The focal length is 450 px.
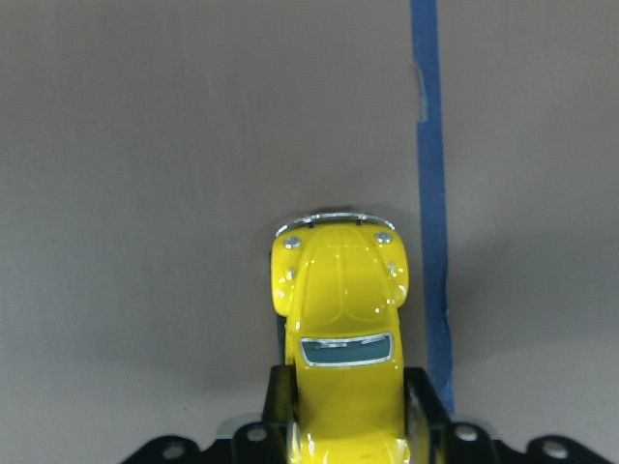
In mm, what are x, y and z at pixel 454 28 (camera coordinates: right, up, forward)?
(53, 77, 167)

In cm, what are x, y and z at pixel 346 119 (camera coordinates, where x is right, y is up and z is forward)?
(1.3, 4.3, 16.7)

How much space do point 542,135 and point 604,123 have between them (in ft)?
0.085

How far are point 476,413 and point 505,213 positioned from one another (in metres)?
0.083

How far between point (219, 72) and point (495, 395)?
0.551ft

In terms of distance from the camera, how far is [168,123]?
162 mm

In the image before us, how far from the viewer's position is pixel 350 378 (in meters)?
0.140

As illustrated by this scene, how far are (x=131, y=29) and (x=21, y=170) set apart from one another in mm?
64

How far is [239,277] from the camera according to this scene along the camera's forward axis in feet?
0.560

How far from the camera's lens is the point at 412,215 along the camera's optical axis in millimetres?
173

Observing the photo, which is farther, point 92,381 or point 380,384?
point 92,381

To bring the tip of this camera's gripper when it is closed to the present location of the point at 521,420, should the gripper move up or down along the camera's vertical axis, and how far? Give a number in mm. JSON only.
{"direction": "down", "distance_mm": 21}

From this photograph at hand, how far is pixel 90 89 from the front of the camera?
0.159 metres

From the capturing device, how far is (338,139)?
0.551 feet

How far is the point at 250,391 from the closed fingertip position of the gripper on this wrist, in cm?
4.0

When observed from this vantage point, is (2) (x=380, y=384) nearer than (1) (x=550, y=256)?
Yes

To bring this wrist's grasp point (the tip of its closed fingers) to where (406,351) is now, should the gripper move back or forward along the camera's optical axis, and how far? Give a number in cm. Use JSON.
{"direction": "forward", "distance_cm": 2.0}

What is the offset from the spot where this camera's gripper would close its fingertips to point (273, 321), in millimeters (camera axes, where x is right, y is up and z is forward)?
(-27, 23, 14)

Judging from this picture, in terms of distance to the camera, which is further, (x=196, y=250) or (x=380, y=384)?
(x=196, y=250)

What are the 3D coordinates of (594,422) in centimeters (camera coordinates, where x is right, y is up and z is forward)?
(12.1, -8.1, 19.0)

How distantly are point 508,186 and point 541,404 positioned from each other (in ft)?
0.305

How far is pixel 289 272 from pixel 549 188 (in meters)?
0.109

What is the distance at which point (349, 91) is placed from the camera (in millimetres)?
166

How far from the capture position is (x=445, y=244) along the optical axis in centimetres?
17.6

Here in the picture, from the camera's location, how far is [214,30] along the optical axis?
0.525 ft
